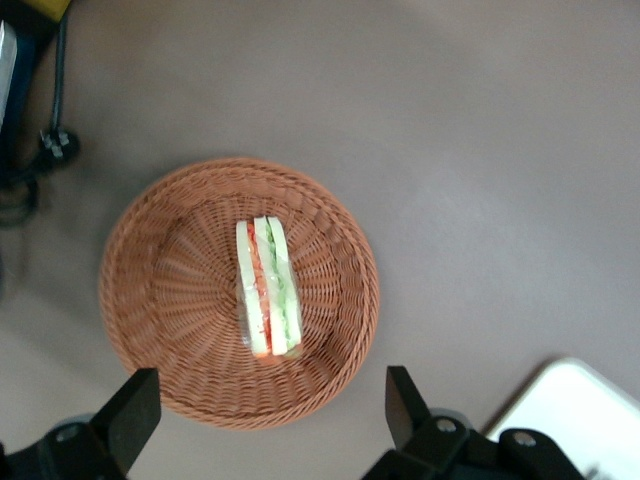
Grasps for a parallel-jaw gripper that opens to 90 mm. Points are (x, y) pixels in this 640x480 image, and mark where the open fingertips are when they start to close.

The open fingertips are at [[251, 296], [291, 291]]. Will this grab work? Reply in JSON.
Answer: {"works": false, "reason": "too_narrow"}

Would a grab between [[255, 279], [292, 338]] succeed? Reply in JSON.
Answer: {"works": false, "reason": "slips"}

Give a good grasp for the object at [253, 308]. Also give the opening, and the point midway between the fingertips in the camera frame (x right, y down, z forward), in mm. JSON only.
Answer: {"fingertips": [[238, 298], [304, 290]], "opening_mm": 63, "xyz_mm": [-49, 47, 372]}

